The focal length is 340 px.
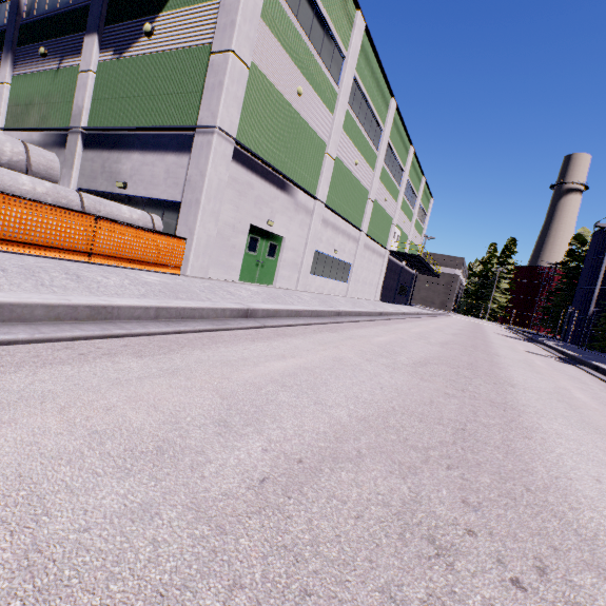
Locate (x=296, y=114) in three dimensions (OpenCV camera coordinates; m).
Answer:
(-0.29, -8.54, 15.13)

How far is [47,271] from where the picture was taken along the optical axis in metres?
6.36

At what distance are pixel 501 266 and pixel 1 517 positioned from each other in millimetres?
77609

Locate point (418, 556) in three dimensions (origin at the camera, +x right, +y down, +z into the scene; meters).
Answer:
(0.49, 1.07, 1.44)

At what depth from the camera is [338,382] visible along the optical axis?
3.69 m

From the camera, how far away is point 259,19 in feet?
39.1

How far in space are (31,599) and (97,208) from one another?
10897mm

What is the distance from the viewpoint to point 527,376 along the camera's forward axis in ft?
23.2

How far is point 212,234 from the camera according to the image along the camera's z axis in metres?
12.1

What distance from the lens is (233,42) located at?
431 inches

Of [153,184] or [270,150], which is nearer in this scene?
[153,184]

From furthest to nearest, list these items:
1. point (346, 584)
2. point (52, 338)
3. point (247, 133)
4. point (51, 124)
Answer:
point (51, 124), point (247, 133), point (52, 338), point (346, 584)

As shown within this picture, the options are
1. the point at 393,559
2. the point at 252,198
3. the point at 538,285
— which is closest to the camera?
the point at 393,559

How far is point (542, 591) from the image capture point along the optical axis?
4.59 feet

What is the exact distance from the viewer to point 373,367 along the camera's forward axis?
15.7 ft

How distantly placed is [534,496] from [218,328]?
389 cm

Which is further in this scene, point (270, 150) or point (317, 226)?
point (317, 226)

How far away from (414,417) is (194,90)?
43.8 feet

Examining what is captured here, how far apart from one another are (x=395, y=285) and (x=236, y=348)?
37520 mm

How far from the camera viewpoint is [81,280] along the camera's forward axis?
6658 millimetres

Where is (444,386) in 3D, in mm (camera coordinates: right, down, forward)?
(1915, 1125, 4585)

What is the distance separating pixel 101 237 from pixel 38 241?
201 cm

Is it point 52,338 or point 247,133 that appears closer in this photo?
point 52,338
